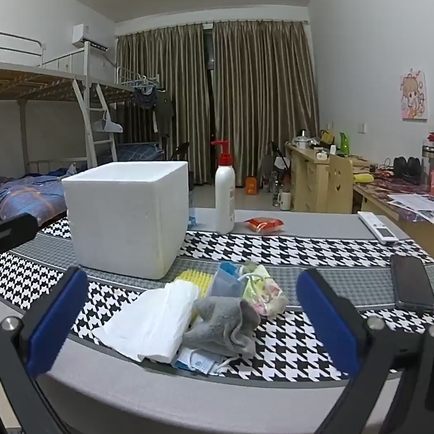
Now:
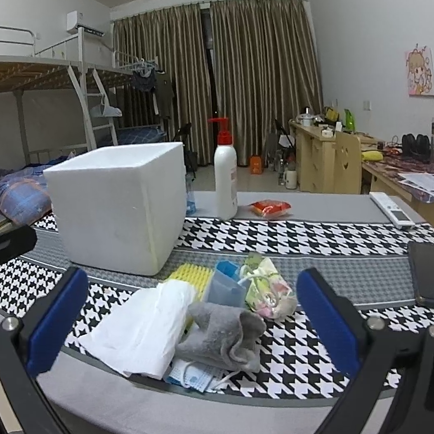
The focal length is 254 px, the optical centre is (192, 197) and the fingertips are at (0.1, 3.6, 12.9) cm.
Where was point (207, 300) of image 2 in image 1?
[211, 295]
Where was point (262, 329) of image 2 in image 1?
[257, 321]
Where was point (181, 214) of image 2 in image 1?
[184, 227]
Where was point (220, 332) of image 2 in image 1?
[224, 317]
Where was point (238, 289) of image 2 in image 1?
[238, 285]
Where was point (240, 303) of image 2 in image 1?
[240, 295]
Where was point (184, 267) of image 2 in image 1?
[187, 272]
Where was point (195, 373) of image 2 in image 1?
[199, 358]
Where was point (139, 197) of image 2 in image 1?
[152, 208]
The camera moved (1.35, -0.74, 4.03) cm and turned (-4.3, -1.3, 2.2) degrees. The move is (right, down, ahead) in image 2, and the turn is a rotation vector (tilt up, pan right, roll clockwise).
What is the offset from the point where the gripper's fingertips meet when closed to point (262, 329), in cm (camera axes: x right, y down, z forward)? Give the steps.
Same point in image 1: (257, 321)
Lens distortion: noticeable, but triangulation still works here
With the camera's turn undone = (257, 321) rotated by (4.3, 1.3, -2.2) degrees = (265, 296)
Parallax in y = 296 - 329 = -33 px
Pixels from centre = 296 - 197 = 99 px
Depth = (focal length * move down - pixels from centre * move ahead) / parallax = (254 * (-0.74) - 99 * 4.03) / (-33) = (-187.96 - 398.97) / (-33) = -586.93 / (-33) = 17.8 cm
Right of the camera ~ 5.6 cm
Down from the camera ~ 10.6 cm
From the fingertips = (right, down, depth) - fingertips = (5.6, 10.6, 17.8) - (0.1, 3.6, 12.9) = (5.5, 7.0, 4.9) cm
Is that point where the fingertips would close? no
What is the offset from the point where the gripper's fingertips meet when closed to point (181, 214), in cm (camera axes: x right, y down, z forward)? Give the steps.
Same point in image 1: (184, 227)
Lens distortion: too large to triangulate
Depth by eye ~ 37.8 cm
Right of the camera = (x - centre x) * depth / focal length = (181 - 192) * 37.8 / 254 = -1.6 cm
Down from the camera = (y - centre y) * depth / focal length = (214 - 197) * 37.8 / 254 = 2.5 cm
From the fingertips = (right, down, depth) - fingertips = (-1.6, 2.5, 37.8) - (0.1, 3.6, 12.9) = (-1.7, -1.1, 24.9) cm
Is that point where the fingertips would close? no
